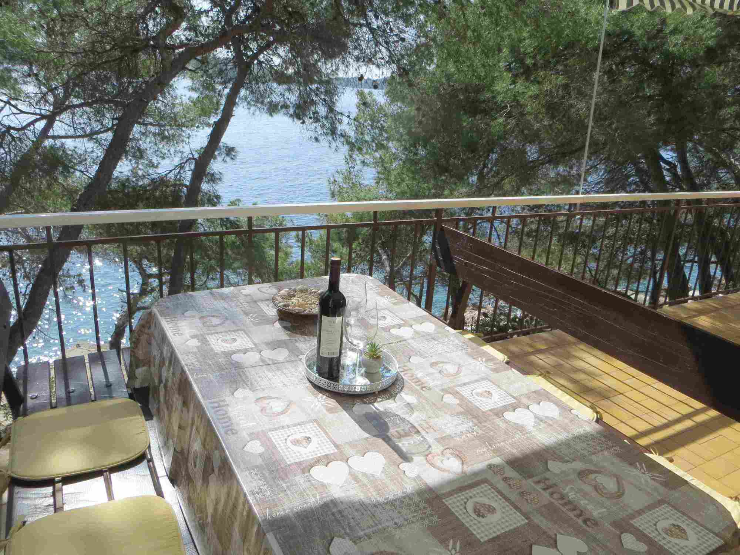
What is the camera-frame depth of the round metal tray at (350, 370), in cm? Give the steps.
Opposite edges: (303, 369), (398, 373)
Actual size across the view ≈ 22.1 cm
Apparent size = √((398 - 303)² + (373 - 369)²) = 95 px
Focal length ≈ 540 px
Depth = focal length × actual size / apparent size = 540 × 22.1 / 95 = 125.6 cm
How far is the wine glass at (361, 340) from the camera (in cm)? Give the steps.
Opposite edges: (365, 296), (368, 379)
Actual size across the view ≈ 20.0 cm
Apparent size = √((368 - 365)² + (379 - 296)²) = 83 px
Depth = focal length × actual size / apparent size = 540 × 20.0 / 83 = 130.1 cm
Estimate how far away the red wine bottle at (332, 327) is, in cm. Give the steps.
Opposite edges: (334, 256), (328, 380)
Actual size across the view ≈ 27.7 cm
Apparent size = √((334 - 328)² + (380 - 256)²) = 124 px
Depth = focal length × actual size / apparent size = 540 × 27.7 / 124 = 120.6 cm
